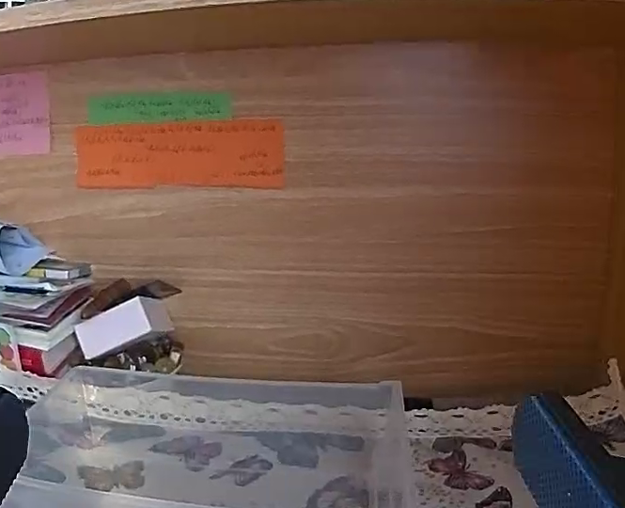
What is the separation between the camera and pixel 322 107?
0.509 metres

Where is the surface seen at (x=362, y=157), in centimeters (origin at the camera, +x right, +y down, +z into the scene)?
(4.5, -8.6, 51.8)

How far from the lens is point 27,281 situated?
473 mm

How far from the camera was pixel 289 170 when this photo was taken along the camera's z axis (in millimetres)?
526

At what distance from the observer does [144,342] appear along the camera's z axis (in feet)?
1.702

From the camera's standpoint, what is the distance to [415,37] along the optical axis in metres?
0.465

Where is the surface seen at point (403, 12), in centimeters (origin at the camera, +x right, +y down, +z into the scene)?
(5.8, -14.8, 33.5)

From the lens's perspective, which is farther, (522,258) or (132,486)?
(522,258)

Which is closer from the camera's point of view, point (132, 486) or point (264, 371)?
point (132, 486)

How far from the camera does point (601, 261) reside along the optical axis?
0.515 metres

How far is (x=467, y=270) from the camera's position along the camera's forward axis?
53.3cm

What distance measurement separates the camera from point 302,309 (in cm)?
55.5

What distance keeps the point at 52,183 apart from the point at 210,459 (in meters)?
0.317

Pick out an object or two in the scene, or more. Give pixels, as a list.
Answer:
- clear plastic box (227, 479)

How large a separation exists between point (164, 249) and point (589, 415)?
1.397ft

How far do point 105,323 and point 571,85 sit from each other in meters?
0.477

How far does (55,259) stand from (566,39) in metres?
0.538

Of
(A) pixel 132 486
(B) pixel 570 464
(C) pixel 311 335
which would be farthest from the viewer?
(C) pixel 311 335
